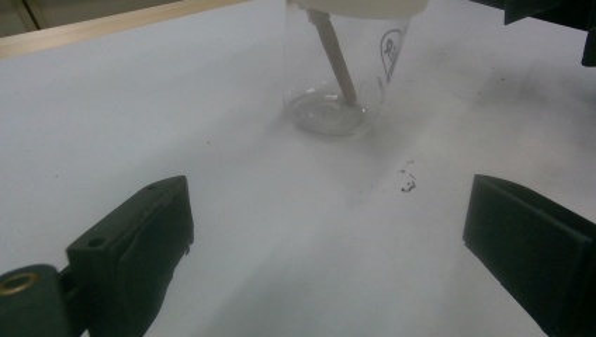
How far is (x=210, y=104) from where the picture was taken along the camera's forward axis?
0.229 m

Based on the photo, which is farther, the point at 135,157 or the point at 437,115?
the point at 437,115

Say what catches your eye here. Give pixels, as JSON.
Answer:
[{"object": "cup", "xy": [338, 77]}]

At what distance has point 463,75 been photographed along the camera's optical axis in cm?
29.8

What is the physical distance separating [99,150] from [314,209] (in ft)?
0.447

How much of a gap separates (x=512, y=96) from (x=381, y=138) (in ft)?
0.509

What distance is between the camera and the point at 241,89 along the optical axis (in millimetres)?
246

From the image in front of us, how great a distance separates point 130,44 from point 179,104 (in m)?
0.114

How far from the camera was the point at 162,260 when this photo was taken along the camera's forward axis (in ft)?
0.242

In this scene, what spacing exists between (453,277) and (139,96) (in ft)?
0.777

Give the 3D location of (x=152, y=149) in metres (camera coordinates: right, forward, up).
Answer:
(-0.092, 0.191, 0.012)

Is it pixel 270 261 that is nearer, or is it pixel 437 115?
pixel 270 261

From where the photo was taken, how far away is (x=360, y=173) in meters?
0.192

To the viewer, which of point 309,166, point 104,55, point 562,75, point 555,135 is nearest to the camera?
point 309,166

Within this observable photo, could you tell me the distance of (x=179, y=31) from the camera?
1.023 ft

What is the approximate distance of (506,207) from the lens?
7.6 cm

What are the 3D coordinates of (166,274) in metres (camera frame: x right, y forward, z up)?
(-0.033, 0.076, -0.026)

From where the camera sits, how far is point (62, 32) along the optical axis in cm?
33.6
